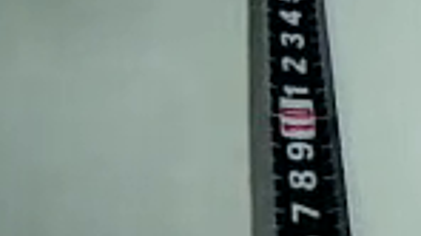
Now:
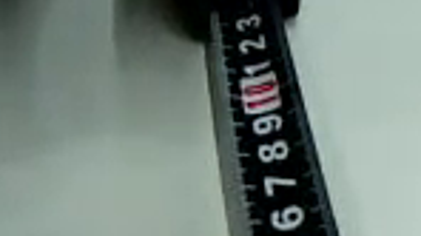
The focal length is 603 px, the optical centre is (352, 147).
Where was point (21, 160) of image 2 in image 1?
out of view
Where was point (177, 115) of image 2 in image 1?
out of view
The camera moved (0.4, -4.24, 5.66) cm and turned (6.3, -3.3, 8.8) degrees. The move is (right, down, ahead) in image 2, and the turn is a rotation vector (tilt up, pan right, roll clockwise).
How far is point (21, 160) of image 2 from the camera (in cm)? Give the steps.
In image 1: out of view, so can't triangulate
Estimated depth ≈ 17.7 cm
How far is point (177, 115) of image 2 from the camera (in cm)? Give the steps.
In image 1: out of view, so can't triangulate
Estimated depth ≈ 18.2 cm
